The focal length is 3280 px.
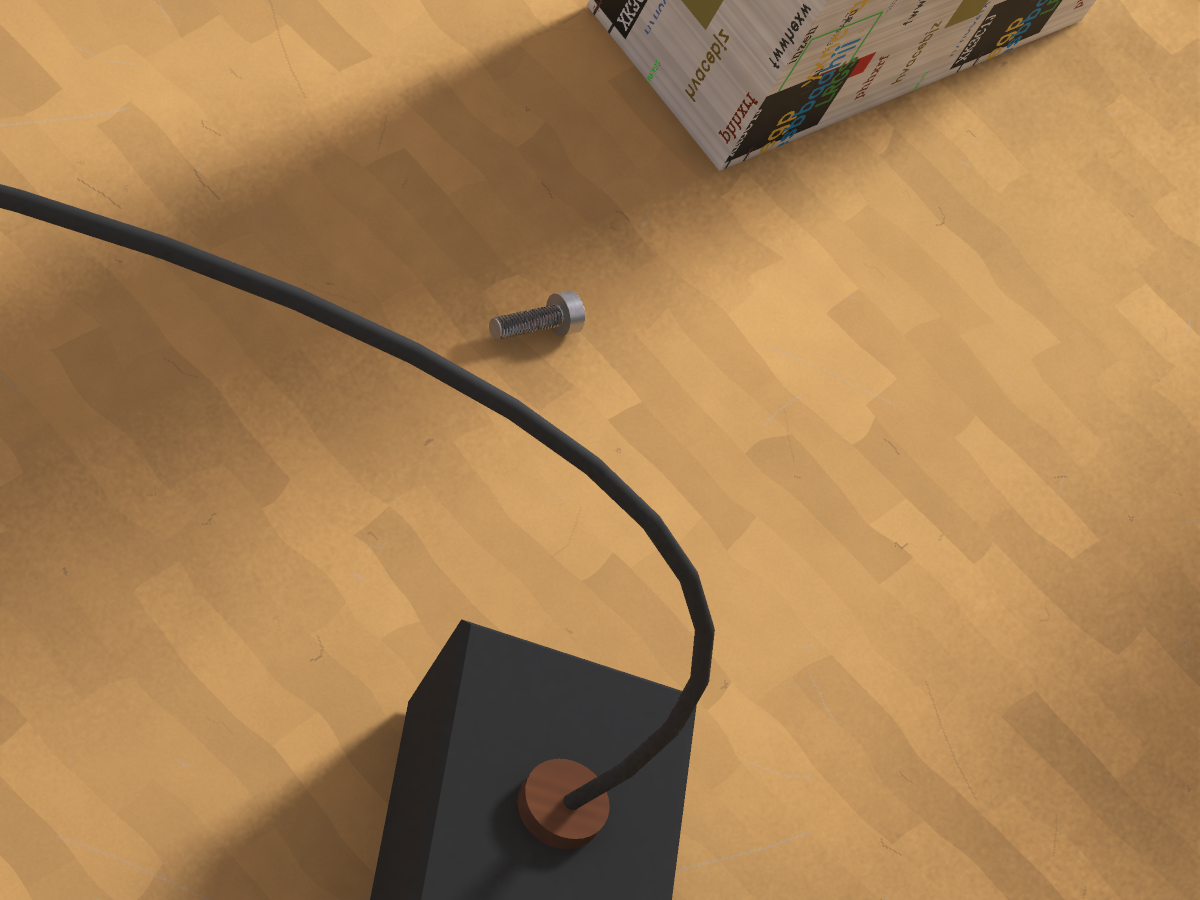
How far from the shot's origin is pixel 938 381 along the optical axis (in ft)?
2.95

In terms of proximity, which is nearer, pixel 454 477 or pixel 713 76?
pixel 454 477

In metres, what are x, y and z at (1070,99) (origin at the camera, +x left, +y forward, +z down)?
(-0.141, 0.986, -0.105)

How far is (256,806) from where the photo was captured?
0.75 m

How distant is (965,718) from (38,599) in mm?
240

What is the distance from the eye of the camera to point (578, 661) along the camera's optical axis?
0.75m

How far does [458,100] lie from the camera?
89.3 centimetres

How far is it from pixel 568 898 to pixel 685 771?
48 mm

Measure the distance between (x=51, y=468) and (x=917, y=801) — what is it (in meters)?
0.23

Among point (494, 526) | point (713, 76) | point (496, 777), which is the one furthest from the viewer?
point (713, 76)

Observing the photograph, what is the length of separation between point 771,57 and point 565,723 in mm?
226

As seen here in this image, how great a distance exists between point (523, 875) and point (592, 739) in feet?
0.13

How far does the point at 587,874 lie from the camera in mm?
719

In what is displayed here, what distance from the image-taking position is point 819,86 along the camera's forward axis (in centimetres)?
90.8

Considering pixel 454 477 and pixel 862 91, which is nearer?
pixel 454 477

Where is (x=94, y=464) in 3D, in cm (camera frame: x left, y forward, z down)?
(12.1, 78.3, 0.3)

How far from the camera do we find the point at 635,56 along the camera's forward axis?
92.3 cm

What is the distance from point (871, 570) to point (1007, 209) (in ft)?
0.48

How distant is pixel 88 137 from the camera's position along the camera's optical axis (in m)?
0.84

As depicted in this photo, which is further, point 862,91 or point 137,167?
point 862,91

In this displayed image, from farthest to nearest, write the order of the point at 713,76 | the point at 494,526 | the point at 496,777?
1. the point at 713,76
2. the point at 494,526
3. the point at 496,777

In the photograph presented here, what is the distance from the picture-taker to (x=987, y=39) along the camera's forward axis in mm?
965

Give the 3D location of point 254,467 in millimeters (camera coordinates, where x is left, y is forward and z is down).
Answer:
(84, 800, 4)
